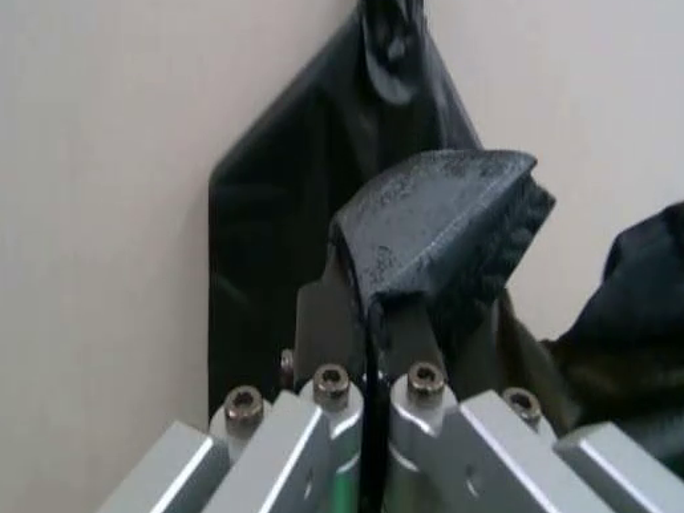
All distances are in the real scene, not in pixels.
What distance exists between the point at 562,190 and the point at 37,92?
1.768 ft

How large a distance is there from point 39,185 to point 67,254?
1.84 inches

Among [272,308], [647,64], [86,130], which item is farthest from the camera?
[647,64]

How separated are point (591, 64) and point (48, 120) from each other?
54.1 centimetres

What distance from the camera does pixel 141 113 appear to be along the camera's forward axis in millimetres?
342

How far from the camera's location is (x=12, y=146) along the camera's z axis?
31.3 cm

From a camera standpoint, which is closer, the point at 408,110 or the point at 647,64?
the point at 408,110

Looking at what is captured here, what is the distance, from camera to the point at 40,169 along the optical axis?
1.061 feet

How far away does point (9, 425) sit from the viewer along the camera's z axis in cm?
35.9

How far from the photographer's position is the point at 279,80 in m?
0.38

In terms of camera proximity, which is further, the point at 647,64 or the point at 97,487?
the point at 647,64

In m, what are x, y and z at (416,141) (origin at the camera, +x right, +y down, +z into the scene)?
(0.069, -0.081, 0.414)

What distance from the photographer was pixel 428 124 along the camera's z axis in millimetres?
413

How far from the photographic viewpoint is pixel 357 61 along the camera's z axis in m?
0.38

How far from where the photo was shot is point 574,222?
0.55 m

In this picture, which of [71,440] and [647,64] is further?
[647,64]

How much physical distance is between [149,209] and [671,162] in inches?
25.01

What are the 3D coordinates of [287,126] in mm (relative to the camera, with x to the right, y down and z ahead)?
(-48, -84, 371)

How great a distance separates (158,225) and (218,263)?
5.8 cm

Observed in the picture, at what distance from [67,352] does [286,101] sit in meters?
0.26

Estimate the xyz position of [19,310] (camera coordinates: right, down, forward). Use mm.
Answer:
(-272, 34, 340)

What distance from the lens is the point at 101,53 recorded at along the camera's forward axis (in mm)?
322

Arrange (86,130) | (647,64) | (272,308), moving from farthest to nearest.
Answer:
(647,64), (272,308), (86,130)
